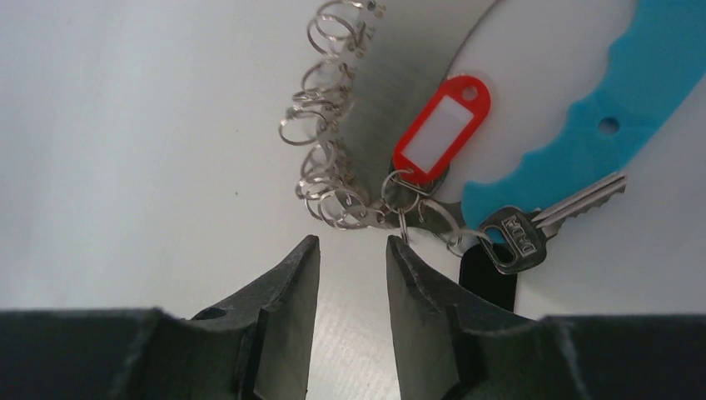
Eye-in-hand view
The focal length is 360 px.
As far as I can tell, pixel [526, 129] is 0.136 m from the camera.
Comparing the metal key at pixel [533, 225] with pixel [227, 261], the nearer to the camera is the metal key at pixel [533, 225].
In this image, the depth of pixel [576, 138] is roughly 0.127 m.
The distance between the lens and the red tag at pixel [441, 130] is 0.145 m.
Along the camera's viewing axis, pixel [372, 342] is 0.174 m out.
